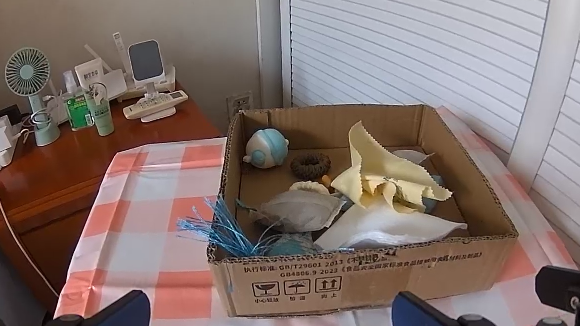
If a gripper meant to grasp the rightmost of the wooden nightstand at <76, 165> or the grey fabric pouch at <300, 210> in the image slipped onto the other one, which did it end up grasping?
the wooden nightstand
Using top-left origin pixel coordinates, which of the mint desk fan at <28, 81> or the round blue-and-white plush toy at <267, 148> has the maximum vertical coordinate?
the round blue-and-white plush toy
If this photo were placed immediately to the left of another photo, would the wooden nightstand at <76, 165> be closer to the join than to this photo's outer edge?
no
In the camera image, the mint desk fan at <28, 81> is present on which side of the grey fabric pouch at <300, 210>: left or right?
left
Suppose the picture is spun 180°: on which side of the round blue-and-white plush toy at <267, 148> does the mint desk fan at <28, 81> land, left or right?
right
